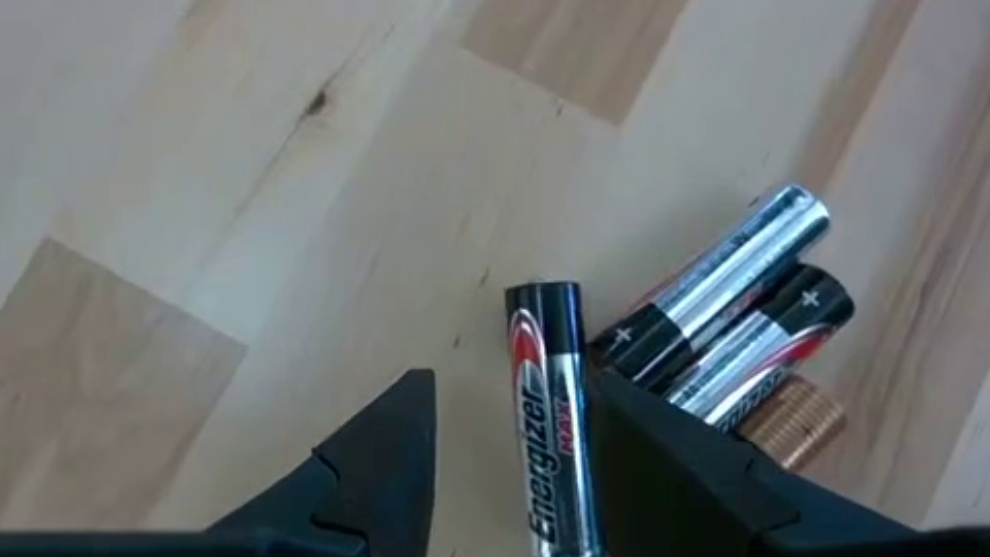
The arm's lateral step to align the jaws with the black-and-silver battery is 0.8cm right.
